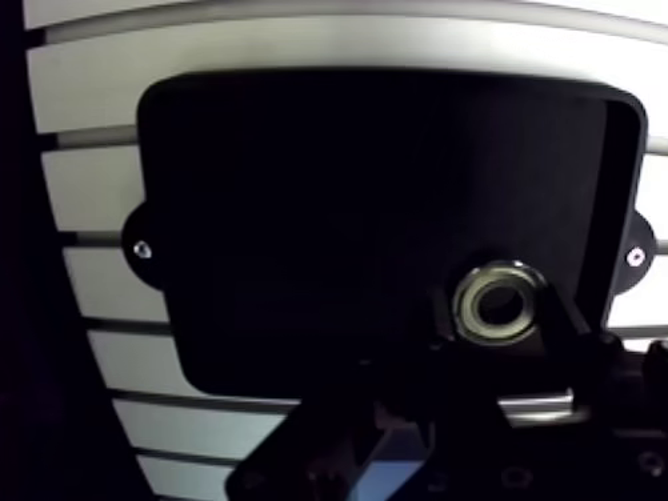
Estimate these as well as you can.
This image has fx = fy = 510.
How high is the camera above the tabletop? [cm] 20.0 cm.
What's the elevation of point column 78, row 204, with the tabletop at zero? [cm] 0.0 cm.
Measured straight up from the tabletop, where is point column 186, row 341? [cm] 1.9 cm.
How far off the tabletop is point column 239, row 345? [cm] 1.7 cm.
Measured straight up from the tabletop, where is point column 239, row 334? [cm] 1.8 cm.
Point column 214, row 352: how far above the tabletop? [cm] 1.8 cm.
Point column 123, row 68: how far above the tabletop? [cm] 0.0 cm.
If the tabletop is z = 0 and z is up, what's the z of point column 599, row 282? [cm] 1.5 cm.
